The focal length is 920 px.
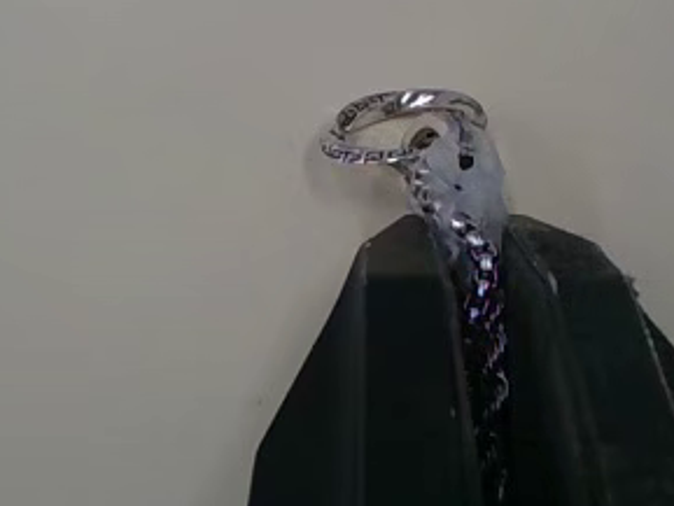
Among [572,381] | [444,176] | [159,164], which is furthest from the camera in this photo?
[159,164]

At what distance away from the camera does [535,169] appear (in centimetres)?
11.4

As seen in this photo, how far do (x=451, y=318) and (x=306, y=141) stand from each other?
0.175 feet

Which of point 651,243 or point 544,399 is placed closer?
point 544,399

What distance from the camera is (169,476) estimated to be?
0.319ft

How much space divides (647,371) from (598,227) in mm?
45

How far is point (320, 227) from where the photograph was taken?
11.2cm

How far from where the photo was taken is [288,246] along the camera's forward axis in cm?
11.1

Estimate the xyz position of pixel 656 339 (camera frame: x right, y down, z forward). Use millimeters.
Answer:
(25, 7, 72)

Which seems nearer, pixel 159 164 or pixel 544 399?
pixel 544 399

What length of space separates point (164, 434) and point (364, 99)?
48mm

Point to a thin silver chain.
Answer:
(481, 287)

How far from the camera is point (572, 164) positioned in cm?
11.5

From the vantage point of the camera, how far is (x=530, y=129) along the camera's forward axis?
0.118 metres

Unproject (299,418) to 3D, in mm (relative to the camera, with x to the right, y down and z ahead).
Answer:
(-3, 12, 68)

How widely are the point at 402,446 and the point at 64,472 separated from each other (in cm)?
4.9

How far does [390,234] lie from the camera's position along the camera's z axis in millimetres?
88

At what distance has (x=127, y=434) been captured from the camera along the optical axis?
100 mm
